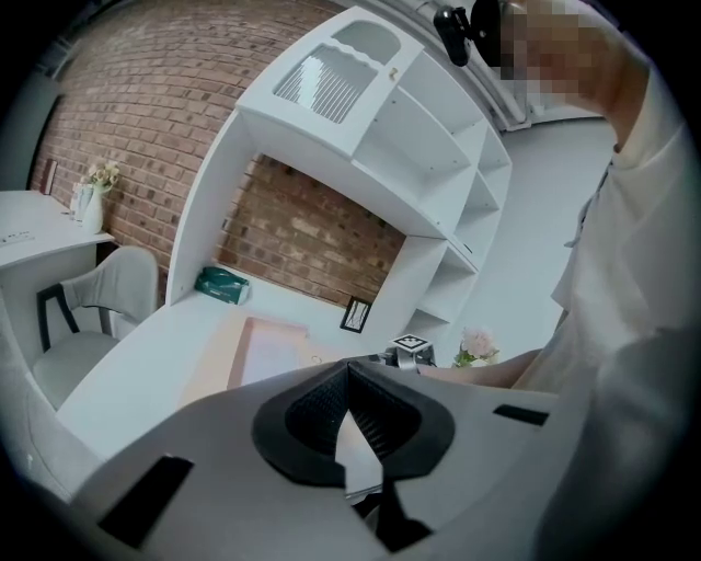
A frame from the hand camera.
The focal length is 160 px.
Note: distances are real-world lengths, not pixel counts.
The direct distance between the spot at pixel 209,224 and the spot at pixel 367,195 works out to 49.1 cm.
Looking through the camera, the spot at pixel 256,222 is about 58.2 cm away.
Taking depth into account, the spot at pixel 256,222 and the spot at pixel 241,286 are 27.0 cm apart.
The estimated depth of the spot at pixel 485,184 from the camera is 50.2 cm.
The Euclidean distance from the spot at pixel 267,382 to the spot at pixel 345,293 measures 72.8 cm.
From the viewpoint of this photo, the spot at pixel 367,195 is 49.5 cm away.
